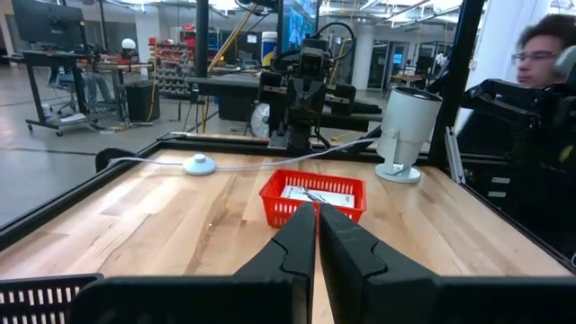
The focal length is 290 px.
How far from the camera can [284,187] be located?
1.749 feet

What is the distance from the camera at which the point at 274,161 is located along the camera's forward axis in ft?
2.426

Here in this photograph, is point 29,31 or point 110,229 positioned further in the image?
point 29,31

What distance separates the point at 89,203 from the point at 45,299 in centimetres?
27.7

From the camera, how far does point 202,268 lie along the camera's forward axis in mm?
370

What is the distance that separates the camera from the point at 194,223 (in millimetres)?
462

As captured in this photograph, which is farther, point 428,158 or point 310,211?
point 428,158

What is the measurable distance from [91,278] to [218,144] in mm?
555

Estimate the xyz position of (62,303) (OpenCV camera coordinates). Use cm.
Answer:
(-20.4, 12.5, 25.8)

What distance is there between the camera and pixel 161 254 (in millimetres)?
391

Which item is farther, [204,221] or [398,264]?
[204,221]

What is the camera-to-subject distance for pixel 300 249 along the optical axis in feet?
0.225

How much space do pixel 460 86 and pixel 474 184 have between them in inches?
10.45

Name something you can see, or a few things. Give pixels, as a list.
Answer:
- white printed packet [314, 194]

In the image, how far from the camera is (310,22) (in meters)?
1.191

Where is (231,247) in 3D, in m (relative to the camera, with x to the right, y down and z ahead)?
(-0.083, 0.118, 0.411)

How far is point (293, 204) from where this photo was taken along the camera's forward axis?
43.4cm

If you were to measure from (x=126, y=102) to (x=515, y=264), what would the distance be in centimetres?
379.3
